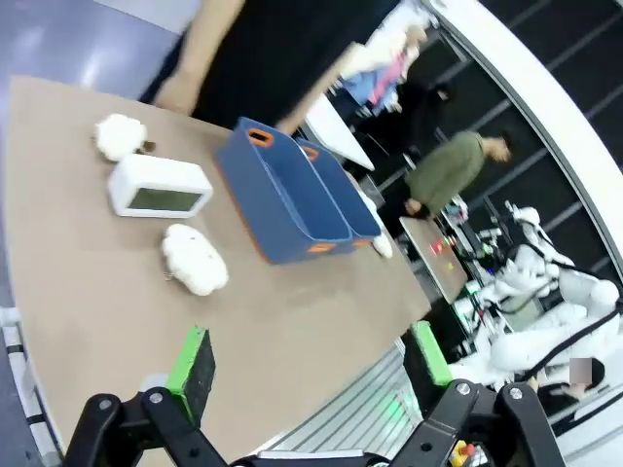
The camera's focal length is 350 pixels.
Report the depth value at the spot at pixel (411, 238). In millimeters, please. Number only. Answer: 2098
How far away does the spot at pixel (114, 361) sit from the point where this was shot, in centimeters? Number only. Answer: 30.3
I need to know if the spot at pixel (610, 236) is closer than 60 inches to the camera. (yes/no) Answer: no
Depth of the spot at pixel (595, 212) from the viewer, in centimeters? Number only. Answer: 332.2
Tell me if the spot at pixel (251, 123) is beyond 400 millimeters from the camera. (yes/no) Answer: yes
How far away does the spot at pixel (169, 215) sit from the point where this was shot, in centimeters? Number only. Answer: 47.1
